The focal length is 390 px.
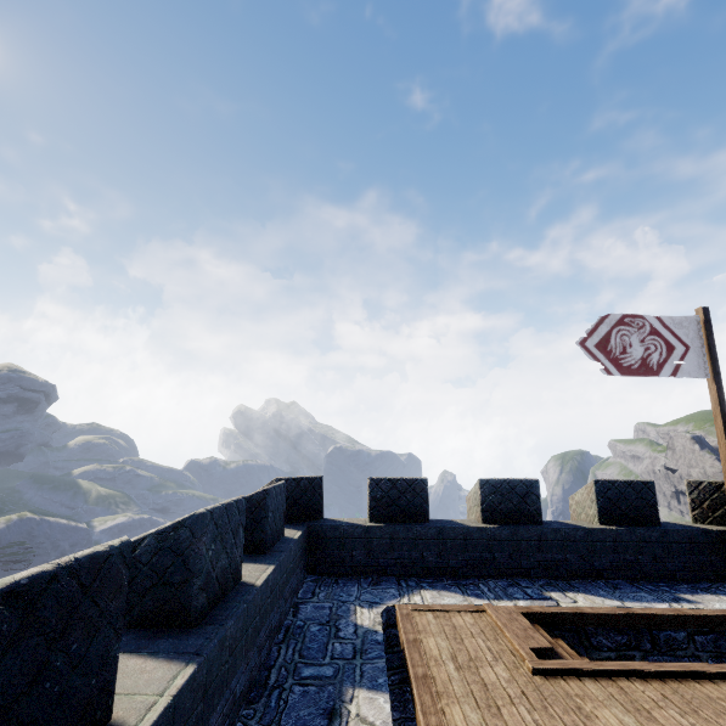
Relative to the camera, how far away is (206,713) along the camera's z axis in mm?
2855

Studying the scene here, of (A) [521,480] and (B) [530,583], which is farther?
(A) [521,480]

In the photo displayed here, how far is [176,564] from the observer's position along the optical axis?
11.2 feet

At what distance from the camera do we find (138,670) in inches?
104

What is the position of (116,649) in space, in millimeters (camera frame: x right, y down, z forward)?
(-1447, 1691, 2200)

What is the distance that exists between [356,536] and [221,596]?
4686 mm

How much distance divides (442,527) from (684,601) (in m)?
4.31

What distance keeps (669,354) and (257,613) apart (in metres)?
9.49

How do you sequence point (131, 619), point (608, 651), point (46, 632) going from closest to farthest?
point (46, 632), point (131, 619), point (608, 651)

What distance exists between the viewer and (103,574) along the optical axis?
2.10 metres

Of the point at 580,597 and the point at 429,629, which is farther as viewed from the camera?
the point at 580,597

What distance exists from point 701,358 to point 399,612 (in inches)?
328

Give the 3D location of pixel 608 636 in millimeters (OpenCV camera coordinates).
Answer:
(4126, 4647, 6528)

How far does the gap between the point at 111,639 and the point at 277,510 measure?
4510mm

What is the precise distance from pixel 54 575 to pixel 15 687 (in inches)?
16.2

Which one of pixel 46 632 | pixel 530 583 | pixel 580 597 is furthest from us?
pixel 530 583

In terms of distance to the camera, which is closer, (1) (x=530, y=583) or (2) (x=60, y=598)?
(2) (x=60, y=598)

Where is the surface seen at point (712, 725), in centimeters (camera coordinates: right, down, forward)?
(336, 351, 373)

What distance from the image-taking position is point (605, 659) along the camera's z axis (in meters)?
6.45

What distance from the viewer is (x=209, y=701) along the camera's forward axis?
9.59 ft

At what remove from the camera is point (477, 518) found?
8.85 meters

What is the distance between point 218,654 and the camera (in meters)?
3.10

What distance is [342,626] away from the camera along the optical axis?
5.70 meters
